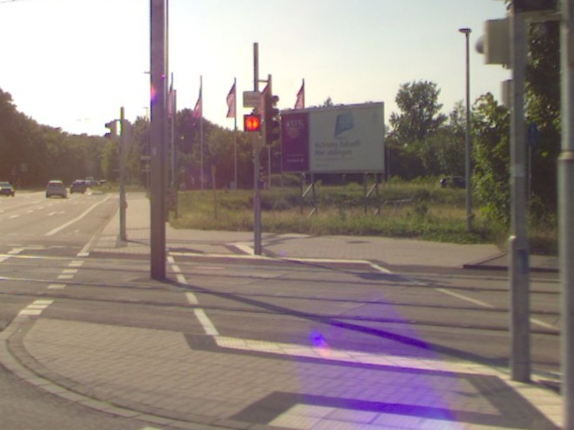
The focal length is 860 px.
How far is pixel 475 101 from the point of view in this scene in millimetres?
23088

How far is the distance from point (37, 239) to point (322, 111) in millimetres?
32071

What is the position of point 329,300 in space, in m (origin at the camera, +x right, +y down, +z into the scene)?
(0.57, 1.16, 12.37)

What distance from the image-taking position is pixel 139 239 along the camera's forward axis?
23422mm

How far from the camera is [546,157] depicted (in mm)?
24945

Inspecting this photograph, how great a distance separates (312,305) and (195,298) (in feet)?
5.99

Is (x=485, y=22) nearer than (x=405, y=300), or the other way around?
(x=485, y=22)

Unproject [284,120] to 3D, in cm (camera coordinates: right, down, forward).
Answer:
(-26, -599, 5658)

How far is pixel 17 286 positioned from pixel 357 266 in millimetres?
6549

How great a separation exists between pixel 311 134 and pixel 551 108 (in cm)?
3343

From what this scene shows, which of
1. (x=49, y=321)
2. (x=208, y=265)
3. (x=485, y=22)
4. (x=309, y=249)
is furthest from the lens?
(x=309, y=249)

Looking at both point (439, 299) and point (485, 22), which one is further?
point (439, 299)

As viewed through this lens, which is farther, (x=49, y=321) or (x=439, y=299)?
(x=439, y=299)

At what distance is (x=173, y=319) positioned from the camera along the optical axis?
10430 millimetres

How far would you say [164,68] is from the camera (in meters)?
14.7

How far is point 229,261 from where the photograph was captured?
18.1 metres

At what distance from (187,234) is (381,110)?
28722 mm

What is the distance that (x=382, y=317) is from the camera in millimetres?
10972

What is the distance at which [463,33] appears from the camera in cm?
2296

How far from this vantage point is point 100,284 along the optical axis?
1422 cm

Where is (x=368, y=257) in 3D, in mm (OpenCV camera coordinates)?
(1707, 856, 18731)

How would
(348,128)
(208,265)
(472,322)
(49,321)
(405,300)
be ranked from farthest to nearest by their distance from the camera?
(348,128)
(208,265)
(405,300)
(472,322)
(49,321)

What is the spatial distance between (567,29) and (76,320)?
652 cm
